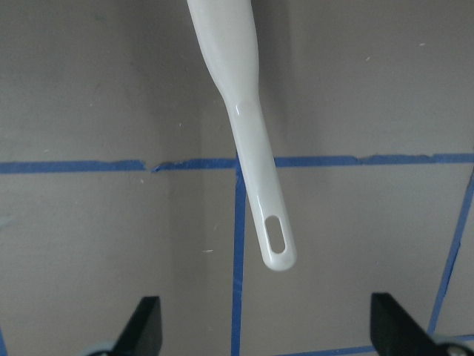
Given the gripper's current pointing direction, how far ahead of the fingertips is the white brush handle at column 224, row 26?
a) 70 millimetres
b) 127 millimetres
a
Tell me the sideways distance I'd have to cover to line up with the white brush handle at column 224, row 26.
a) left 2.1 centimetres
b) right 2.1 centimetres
a
